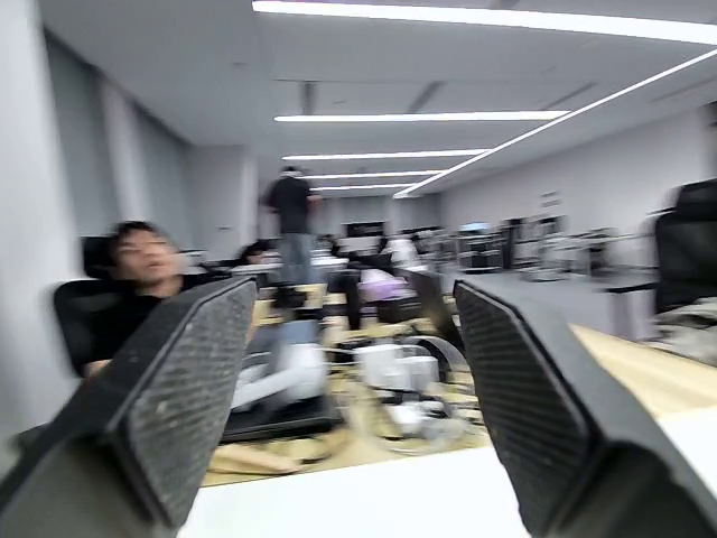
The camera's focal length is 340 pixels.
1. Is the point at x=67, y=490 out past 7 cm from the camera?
No
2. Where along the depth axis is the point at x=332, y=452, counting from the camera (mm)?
536 mm from the camera.
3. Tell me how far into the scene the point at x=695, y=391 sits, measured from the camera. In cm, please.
It's 64.6 cm away.
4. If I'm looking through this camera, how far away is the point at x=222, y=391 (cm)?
Close to 8.0 cm.
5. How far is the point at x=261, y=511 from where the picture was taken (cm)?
41.4 cm.
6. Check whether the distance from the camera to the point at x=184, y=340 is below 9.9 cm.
Yes
